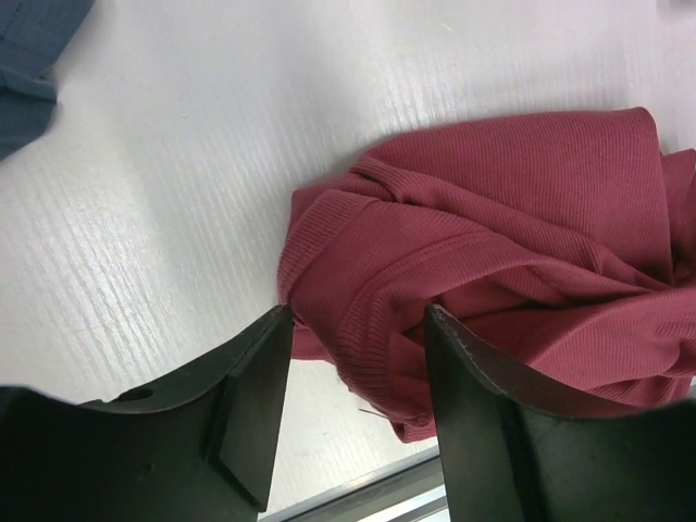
forward fingertip travel left to the fabric located at x=545, y=225 (mm): 50
the fabric located at x=545, y=225 left-right offset from the fingertips (mm): 82 to the right
